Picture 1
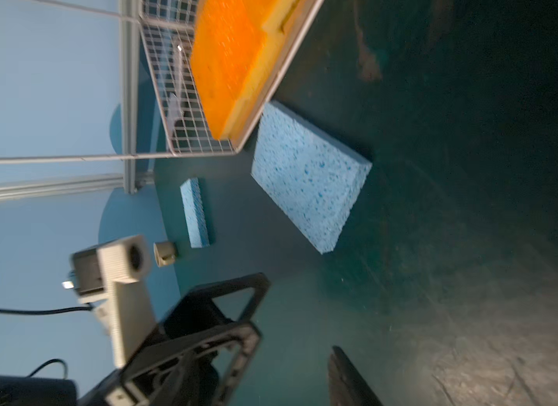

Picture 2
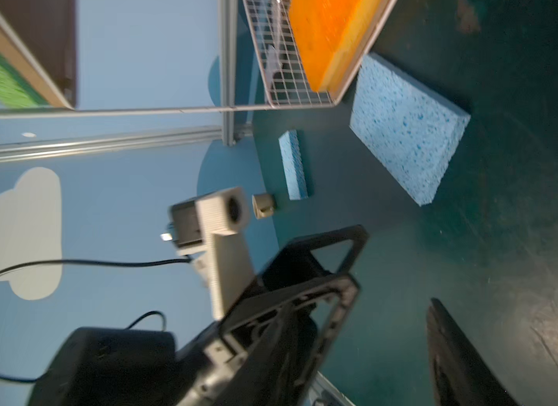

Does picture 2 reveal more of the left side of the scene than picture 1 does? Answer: Yes.
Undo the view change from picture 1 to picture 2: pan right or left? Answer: Right.
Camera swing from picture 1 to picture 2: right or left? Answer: Left.
